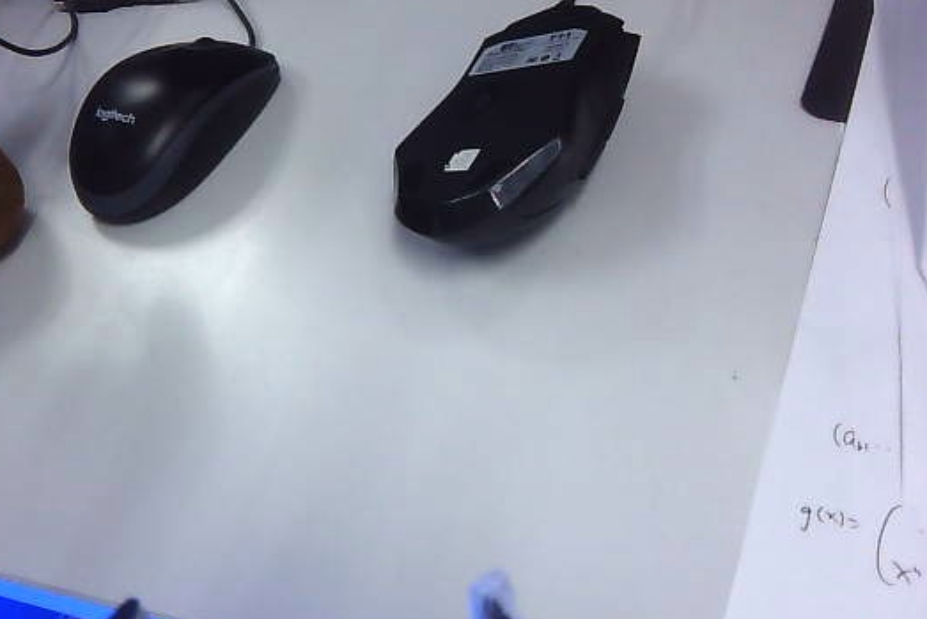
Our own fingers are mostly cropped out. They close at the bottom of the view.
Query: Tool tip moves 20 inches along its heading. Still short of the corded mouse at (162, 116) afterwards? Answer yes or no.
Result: no
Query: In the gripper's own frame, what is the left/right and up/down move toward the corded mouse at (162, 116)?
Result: left by 0.085 meters; down by 0.025 meters
